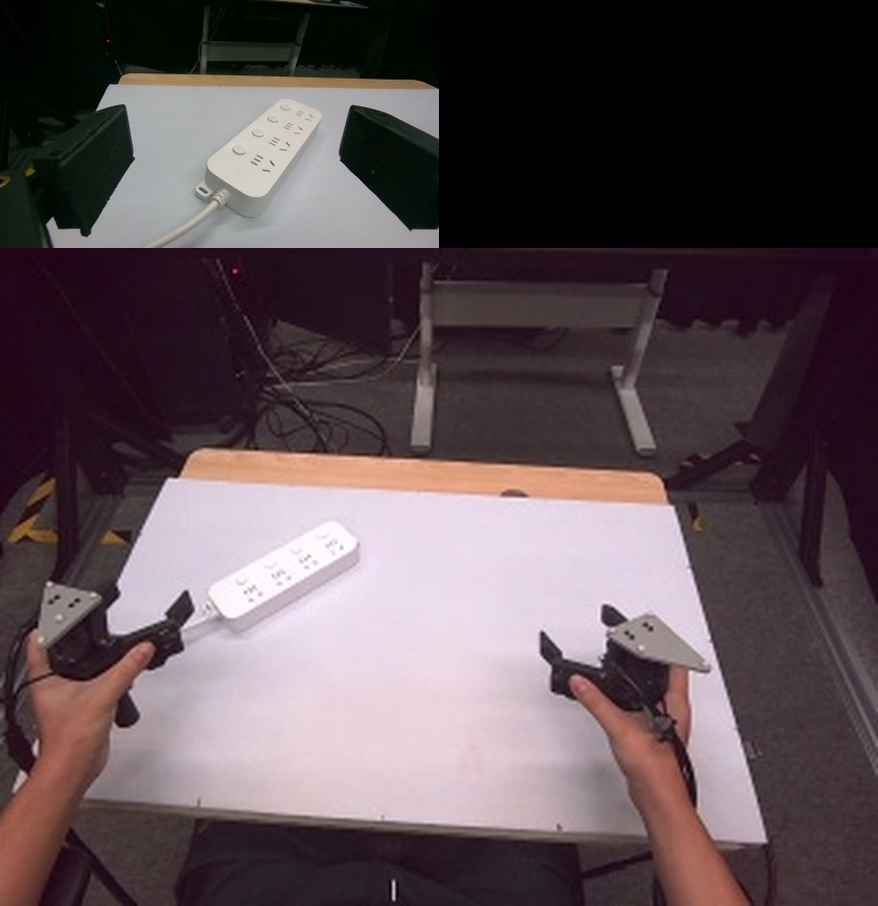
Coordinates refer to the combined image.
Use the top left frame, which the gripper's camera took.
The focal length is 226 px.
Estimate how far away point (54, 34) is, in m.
1.25
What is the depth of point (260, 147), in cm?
25.8
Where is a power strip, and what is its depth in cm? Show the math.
Pixel: (264, 154)
Edge pixels: (234, 137), (286, 173)
Apparent size = √((286 - 234)² + (173 - 137)²) = 63 px
Real size ≈ 7.1 cm
Depth = focal length × real size / apparent size = 226 × 7.1 / 63 = 25.5 cm
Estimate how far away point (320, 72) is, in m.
2.54
